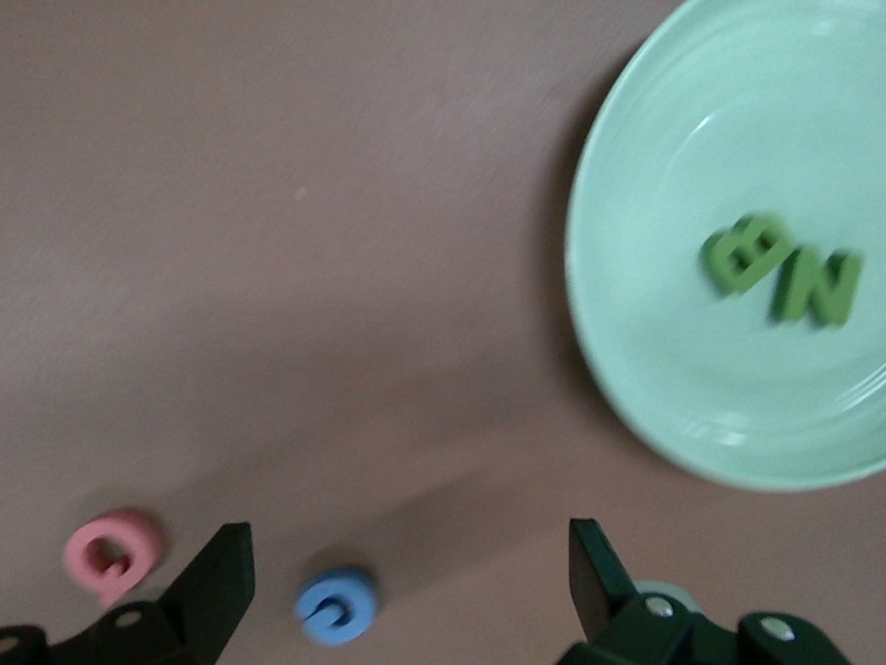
Q: Relative to the point where the closed fingertips meet, find the position of the pinkish red letter along the camera axes x right, y down, z forward. Give the answer in m.
A: -0.128, 0.031, 0.057
